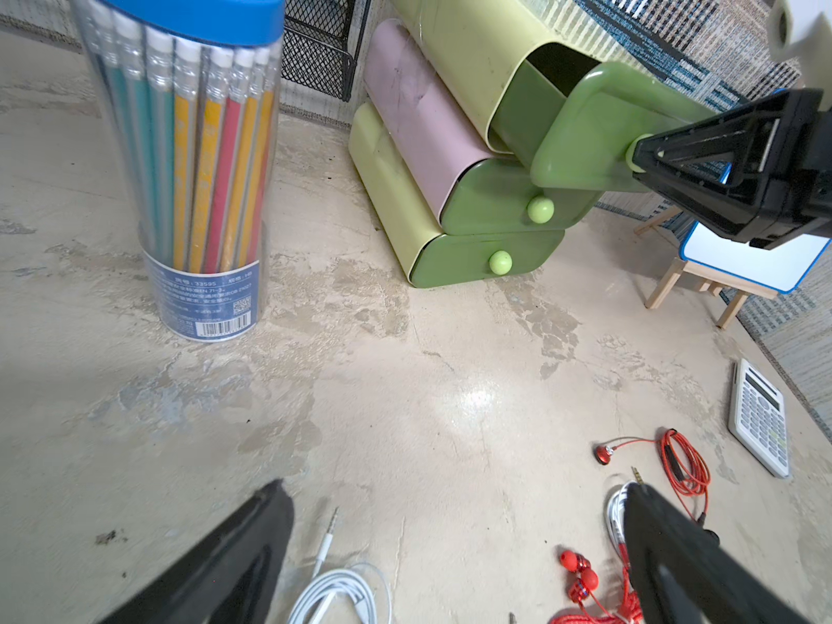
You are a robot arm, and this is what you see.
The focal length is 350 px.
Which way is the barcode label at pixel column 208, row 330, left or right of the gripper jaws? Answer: Left.
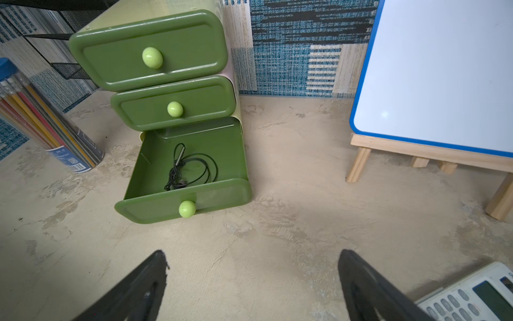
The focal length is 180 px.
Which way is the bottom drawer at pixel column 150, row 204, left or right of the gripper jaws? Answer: Left.
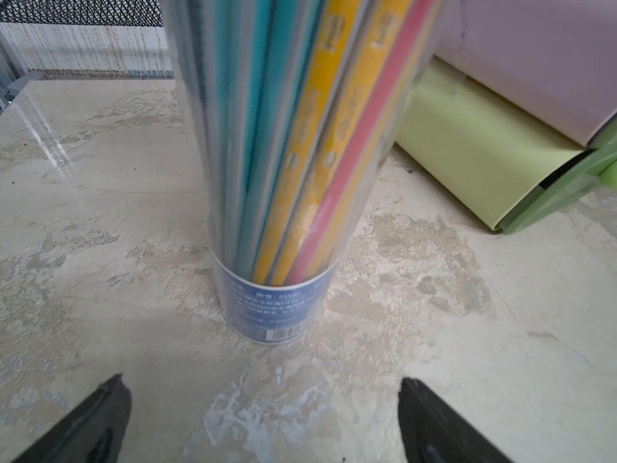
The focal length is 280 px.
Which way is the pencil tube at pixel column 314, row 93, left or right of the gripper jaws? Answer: Right.
